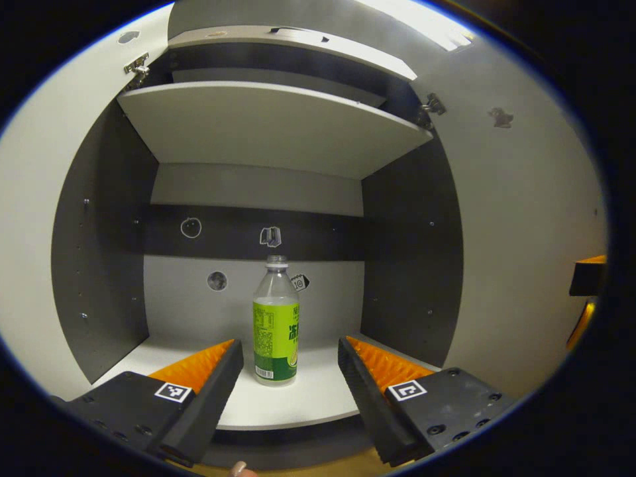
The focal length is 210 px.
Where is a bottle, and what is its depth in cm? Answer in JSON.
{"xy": [275, 322], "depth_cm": 23.7}
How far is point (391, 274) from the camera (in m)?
0.382
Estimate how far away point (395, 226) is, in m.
0.381
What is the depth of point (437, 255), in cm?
27.0
